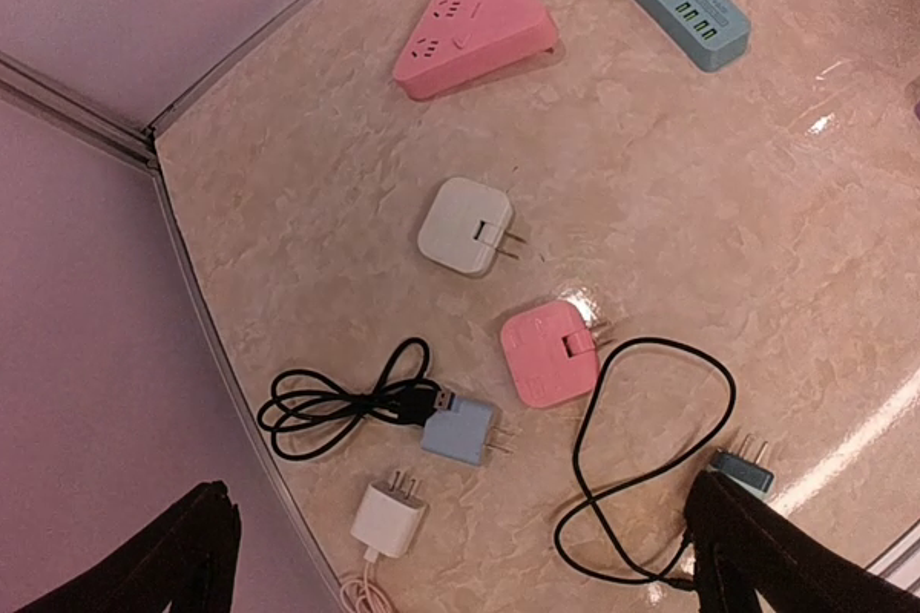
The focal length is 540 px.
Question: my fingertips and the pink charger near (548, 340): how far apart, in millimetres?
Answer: Looks like 264 millimetres.

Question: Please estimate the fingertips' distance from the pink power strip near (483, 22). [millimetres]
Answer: roughly 380 millimetres

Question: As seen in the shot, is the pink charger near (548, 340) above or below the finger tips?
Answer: The pink charger near (548, 340) appears above the finger tips in the shot.

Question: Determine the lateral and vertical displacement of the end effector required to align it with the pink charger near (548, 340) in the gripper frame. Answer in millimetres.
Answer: It's 63 millimetres right and 123 millimetres down in the gripper's frame.

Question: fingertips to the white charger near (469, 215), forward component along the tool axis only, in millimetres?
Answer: Around 298 millimetres to go.

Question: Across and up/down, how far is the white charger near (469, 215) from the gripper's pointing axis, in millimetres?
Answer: You'd move 13 millimetres right and 65 millimetres down.

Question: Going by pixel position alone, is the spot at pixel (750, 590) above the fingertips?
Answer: No.

